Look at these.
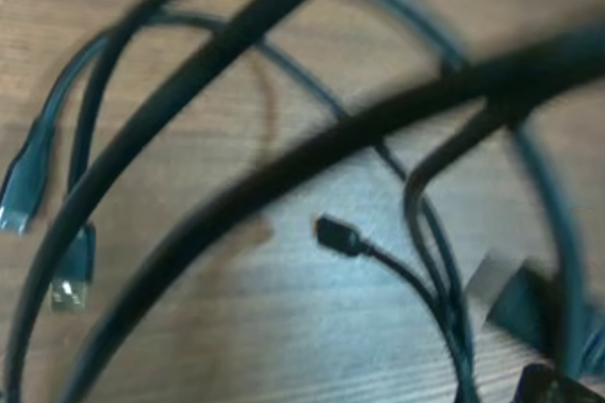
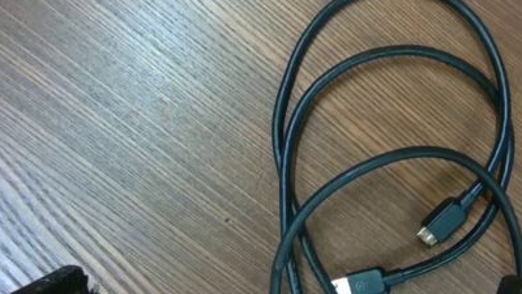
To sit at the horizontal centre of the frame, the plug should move left.
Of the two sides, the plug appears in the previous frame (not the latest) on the left.
